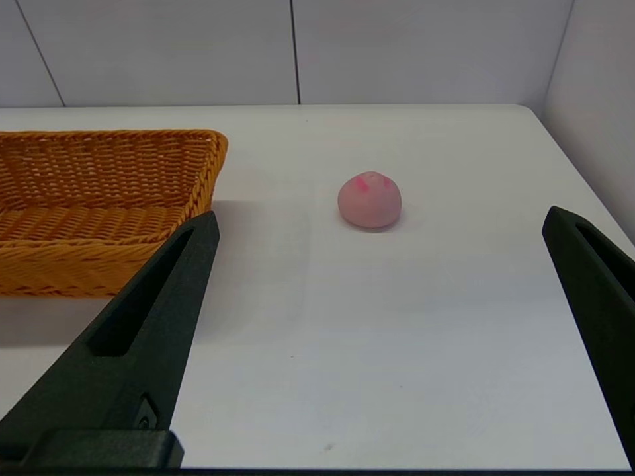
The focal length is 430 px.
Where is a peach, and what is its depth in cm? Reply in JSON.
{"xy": [370, 199], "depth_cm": 39.9}
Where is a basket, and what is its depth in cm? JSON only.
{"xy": [49, 264], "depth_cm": 30.4}
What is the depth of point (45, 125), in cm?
62.9
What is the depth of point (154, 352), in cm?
8.0
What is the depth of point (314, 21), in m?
0.588
